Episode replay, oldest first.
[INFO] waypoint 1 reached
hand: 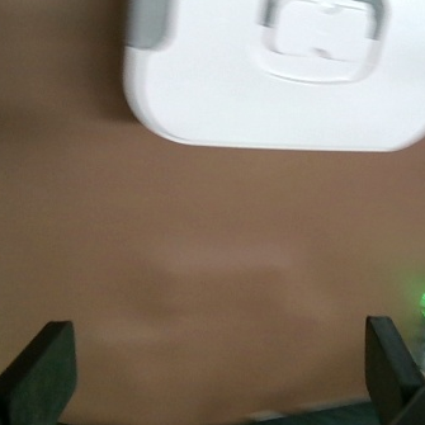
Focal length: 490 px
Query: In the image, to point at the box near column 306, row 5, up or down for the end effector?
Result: up
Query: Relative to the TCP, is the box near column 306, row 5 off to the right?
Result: yes
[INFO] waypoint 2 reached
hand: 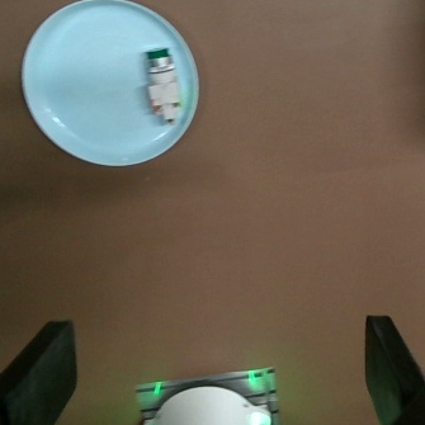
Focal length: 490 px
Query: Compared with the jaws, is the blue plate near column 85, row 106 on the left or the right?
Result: left
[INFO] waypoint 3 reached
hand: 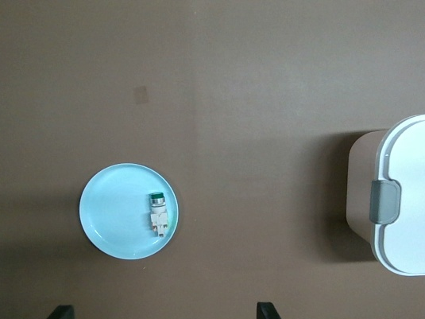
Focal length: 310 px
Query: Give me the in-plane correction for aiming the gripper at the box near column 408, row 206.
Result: right by 32.8 cm, up by 2.1 cm
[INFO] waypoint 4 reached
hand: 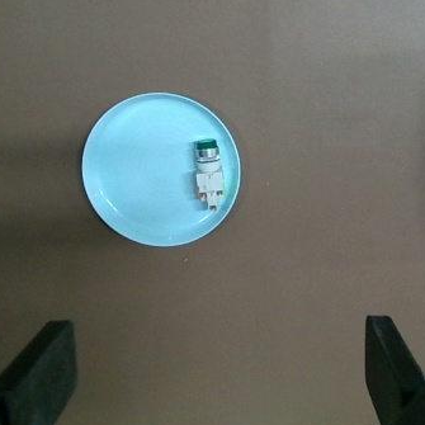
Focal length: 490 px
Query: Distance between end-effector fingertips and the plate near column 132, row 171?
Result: approximately 44.2 cm
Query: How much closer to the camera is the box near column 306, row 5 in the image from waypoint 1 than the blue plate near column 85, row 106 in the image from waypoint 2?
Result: 10.8 cm
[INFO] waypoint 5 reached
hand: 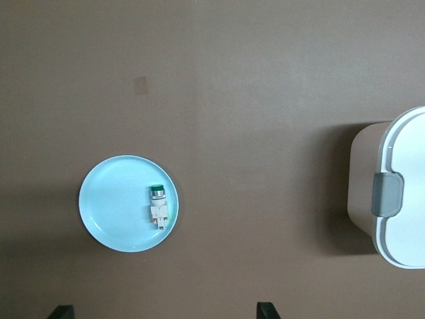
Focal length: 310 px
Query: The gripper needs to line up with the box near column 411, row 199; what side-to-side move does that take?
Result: right by 32.9 cm
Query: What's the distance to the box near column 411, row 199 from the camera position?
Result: approximately 43.4 cm
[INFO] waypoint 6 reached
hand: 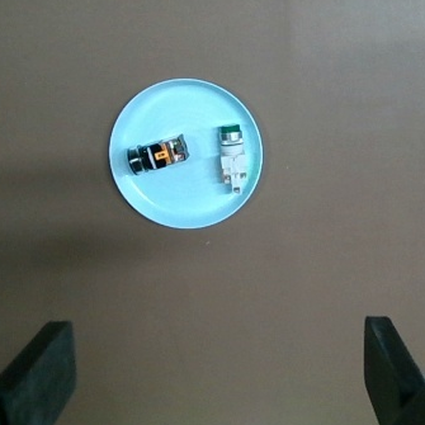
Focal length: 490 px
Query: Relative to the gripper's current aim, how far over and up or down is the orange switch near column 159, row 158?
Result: left by 10.2 cm, up by 0.9 cm
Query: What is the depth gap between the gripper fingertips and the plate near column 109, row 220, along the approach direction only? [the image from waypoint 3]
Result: approximately 42.2 cm
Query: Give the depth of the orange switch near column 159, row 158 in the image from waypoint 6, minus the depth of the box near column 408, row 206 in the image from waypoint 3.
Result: 14.1 cm
